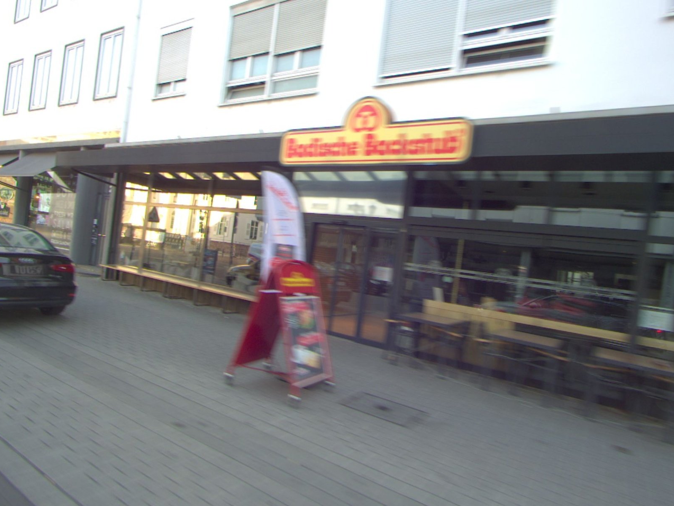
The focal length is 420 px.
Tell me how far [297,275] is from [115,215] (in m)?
9.65

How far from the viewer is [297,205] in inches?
208

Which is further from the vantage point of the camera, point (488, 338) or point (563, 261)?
point (563, 261)

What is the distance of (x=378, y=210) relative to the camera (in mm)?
7400

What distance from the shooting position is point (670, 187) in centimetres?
563

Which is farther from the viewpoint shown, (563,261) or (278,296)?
(563,261)

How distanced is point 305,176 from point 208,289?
329 cm

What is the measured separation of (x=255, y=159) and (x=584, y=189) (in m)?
5.71

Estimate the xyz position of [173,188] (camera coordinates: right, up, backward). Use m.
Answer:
(-5.16, 1.96, -13.36)

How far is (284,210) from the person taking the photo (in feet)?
17.7

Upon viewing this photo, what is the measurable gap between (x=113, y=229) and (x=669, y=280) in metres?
16.3

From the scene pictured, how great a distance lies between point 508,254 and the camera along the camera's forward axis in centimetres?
999

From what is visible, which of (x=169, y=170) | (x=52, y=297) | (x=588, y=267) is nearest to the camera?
(x=52, y=297)

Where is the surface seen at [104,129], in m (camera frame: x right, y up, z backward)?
(-6.95, 3.55, -12.75)

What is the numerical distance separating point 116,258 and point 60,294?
607cm

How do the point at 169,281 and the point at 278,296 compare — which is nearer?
the point at 278,296

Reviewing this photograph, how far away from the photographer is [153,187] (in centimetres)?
1132

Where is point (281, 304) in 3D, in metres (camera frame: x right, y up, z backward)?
(-0.63, -0.56, -4.74)

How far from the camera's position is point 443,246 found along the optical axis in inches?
342

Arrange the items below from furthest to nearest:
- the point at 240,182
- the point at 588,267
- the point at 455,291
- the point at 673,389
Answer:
the point at 588,267 → the point at 240,182 → the point at 455,291 → the point at 673,389

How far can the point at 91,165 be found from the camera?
992 centimetres

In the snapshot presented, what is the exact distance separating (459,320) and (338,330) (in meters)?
2.78

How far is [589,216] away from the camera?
969cm
